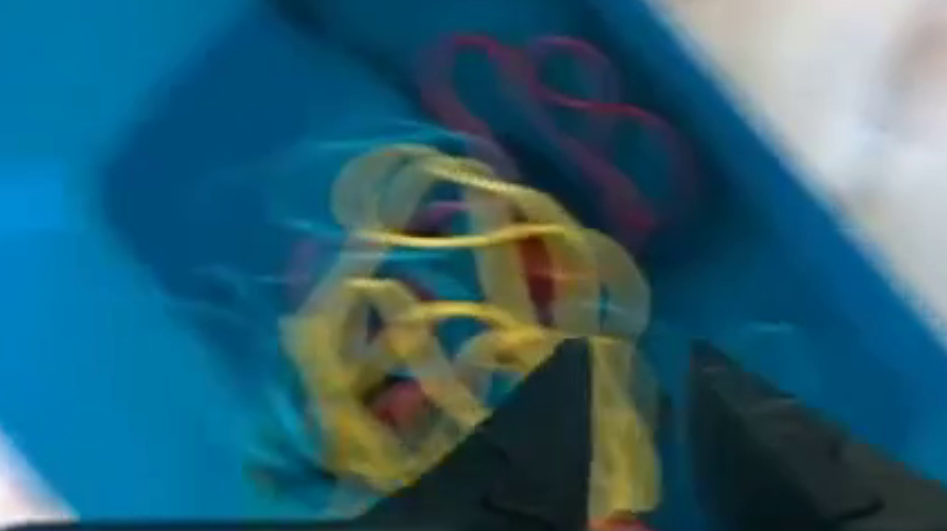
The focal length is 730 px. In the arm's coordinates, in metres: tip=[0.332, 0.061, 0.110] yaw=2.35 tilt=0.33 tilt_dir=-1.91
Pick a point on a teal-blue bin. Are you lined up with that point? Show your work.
Teal-blue bin: pixel (119, 79)
Spot straight below the gripper: (660, 289)
Gap right in the picture ≈ -0.165 m
Gap up in the picture ≈ 0.066 m
Picture right, in the arm's axes = (cos(yaw), sin(yaw)) = (cos(2.35), sin(2.35)) = (-0.703, 0.711)
Picture up, in the arm's axes = (-sin(yaw), cos(yaw)) = (-0.711, -0.703)
Move = gap right × picture right + gap up × picture up = -0.165 × (-0.703, 0.711) + 0.066 × (-0.711, -0.703) = (0.069, -0.164) m
Goal = tip + move = (0.332, 0.061) + (0.069, -0.164) = (0.401, -0.103) m
Distance to move = √(0.069² + (-0.164)²) = 0.178 m
Lined up (within 0.02 m)? 0.178 ≥ 0.02, so no
